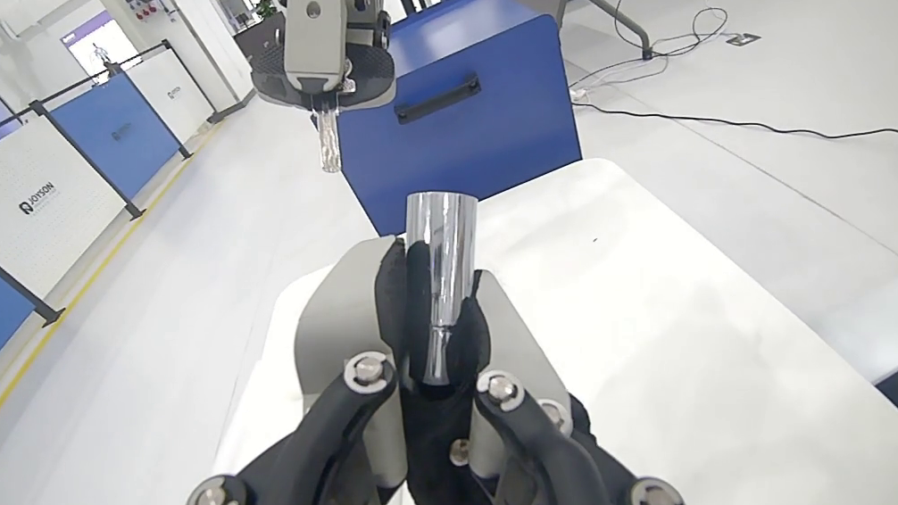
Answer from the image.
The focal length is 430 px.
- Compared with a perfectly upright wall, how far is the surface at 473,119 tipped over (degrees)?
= 2
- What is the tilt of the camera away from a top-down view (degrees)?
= 56
